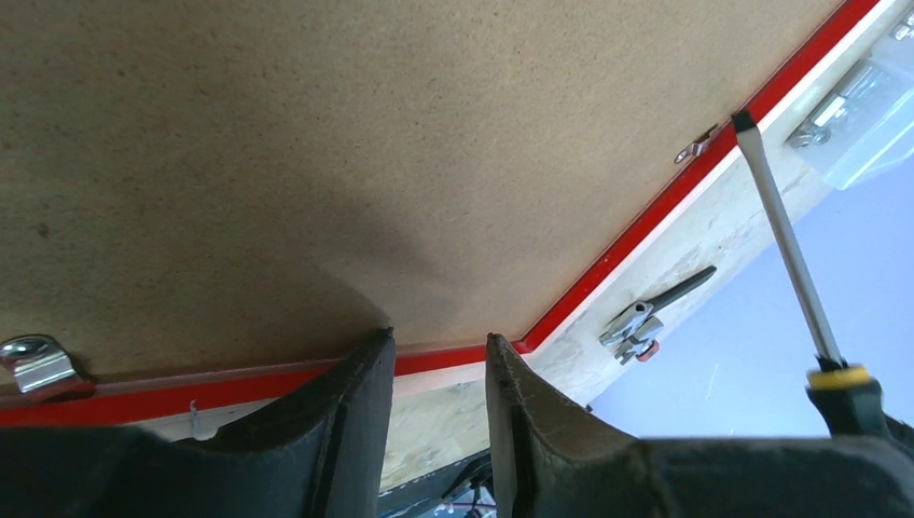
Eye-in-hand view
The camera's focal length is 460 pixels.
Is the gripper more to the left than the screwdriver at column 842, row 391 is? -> Yes.
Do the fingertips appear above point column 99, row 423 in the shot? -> Yes.
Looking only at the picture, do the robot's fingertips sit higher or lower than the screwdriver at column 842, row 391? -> Higher.
